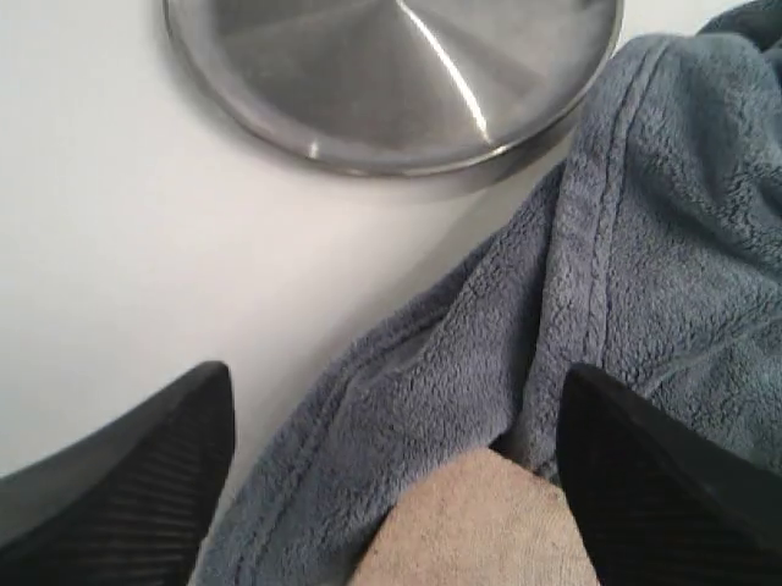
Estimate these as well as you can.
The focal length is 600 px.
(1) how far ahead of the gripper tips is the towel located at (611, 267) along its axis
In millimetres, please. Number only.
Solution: 117
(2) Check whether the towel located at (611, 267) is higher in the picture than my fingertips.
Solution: yes
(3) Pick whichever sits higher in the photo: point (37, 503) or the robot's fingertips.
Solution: the robot's fingertips
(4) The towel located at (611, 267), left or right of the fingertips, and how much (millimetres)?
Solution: right: 85
